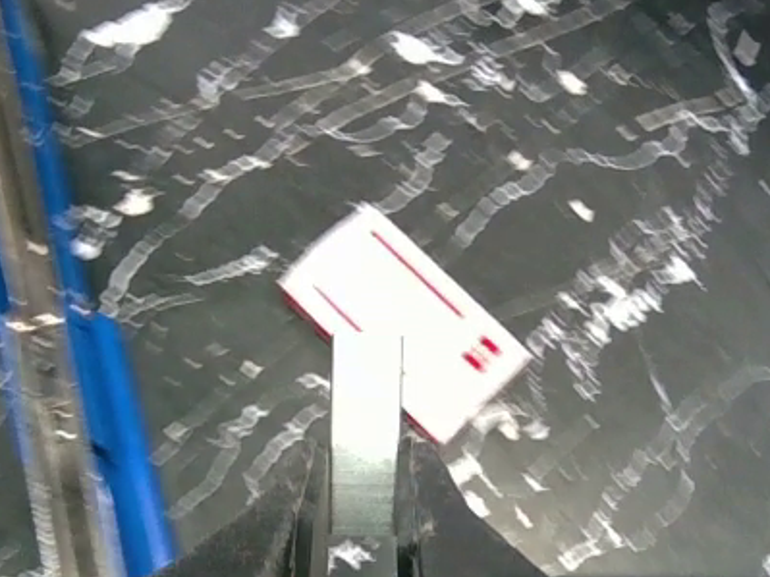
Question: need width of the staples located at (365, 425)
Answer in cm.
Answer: ~1.2 centimeters

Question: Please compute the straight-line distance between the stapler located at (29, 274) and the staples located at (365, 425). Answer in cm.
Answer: ~14.4 centimeters

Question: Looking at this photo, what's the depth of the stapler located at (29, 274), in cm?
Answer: ~24.2 centimeters

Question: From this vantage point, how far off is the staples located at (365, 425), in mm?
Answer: ~147 millimeters

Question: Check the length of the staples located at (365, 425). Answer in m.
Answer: ~0.036 meters

